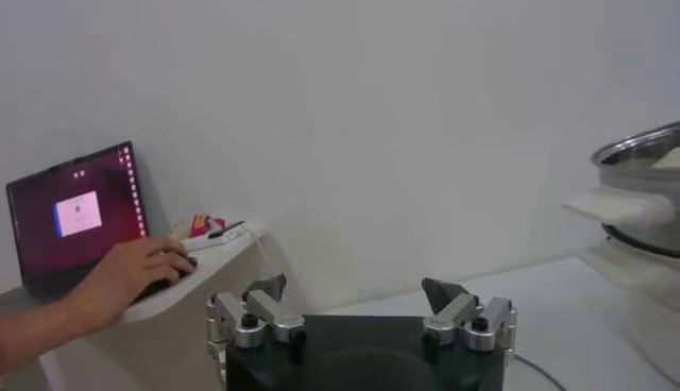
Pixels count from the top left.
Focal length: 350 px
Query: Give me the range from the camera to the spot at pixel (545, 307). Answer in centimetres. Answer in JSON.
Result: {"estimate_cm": 51.0}
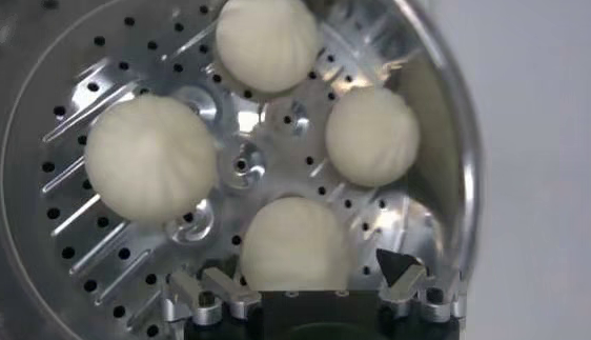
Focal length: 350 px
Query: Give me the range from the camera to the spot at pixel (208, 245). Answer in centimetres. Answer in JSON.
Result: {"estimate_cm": 23.0}
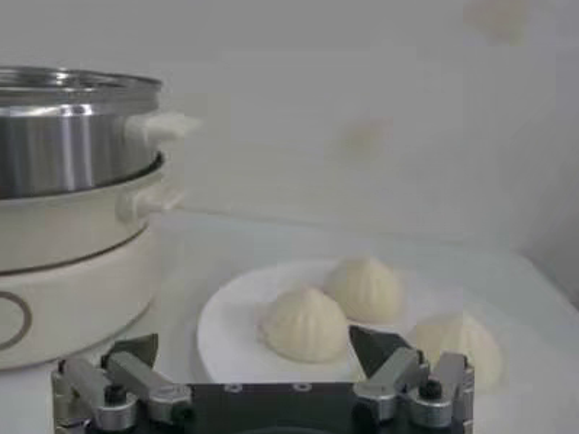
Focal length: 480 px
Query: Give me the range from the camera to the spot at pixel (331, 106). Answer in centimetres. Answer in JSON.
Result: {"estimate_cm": 71.2}
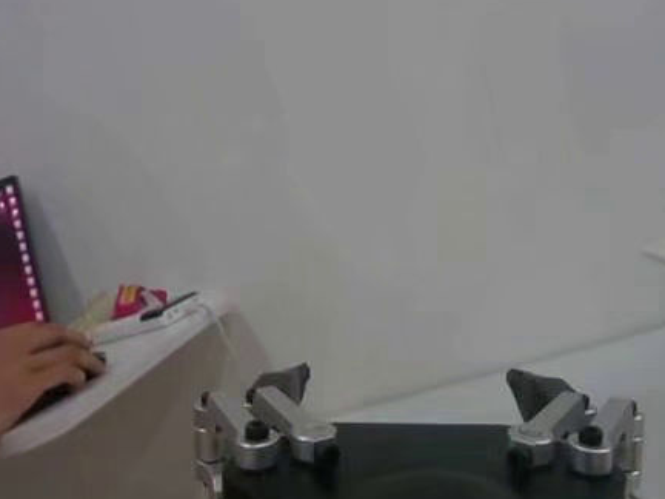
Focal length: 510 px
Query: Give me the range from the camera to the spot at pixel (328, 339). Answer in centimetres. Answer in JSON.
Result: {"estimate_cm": 69.7}
